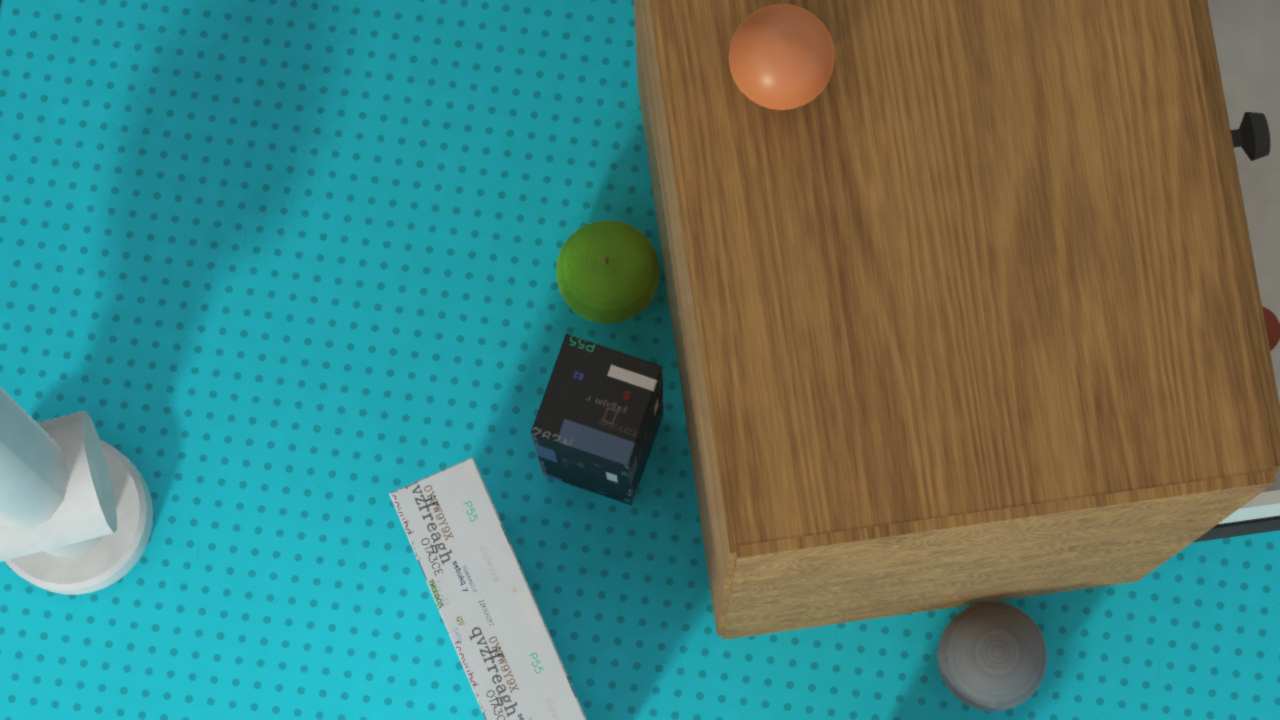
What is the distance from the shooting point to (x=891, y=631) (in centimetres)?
212.4

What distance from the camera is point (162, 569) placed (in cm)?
213.7

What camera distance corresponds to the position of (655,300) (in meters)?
2.167

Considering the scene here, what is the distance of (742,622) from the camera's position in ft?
6.608

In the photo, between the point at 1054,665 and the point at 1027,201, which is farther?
the point at 1054,665

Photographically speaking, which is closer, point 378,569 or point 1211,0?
point 1211,0

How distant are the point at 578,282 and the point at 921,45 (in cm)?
48.1

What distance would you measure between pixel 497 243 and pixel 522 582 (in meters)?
0.399

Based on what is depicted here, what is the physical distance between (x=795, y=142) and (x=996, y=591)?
1.598 ft

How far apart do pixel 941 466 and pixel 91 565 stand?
709mm

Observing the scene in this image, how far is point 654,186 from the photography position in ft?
6.954

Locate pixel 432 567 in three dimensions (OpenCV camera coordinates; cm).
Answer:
(-12.4, 12.4, 184.3)

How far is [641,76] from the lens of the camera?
2.060 m

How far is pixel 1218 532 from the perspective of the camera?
1.986 m

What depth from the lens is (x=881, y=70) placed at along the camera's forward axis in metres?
1.684

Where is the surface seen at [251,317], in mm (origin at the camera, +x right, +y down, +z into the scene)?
(-273, -30, 2168)

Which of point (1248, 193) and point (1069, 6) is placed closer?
point (1069, 6)

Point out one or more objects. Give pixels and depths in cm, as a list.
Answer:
- box (599, 419): 195.5 cm
